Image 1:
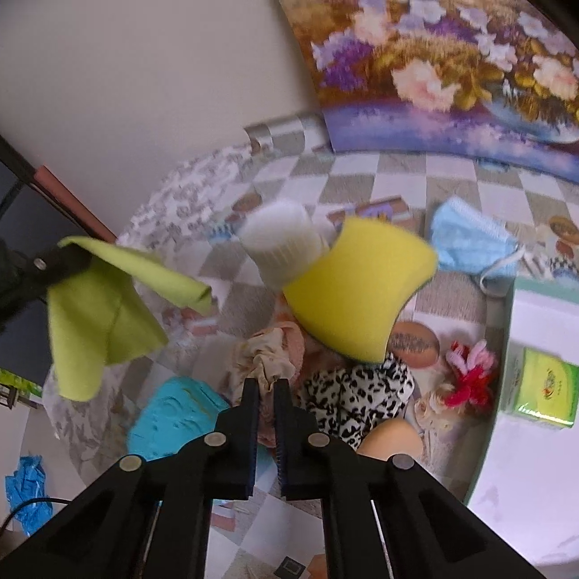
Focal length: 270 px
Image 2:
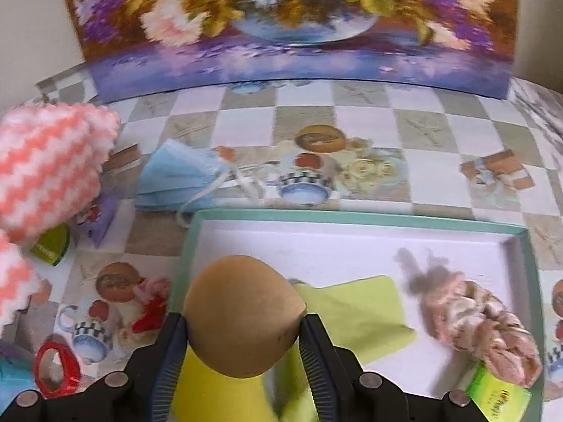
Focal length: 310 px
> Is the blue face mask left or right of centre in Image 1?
right
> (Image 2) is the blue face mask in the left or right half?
left
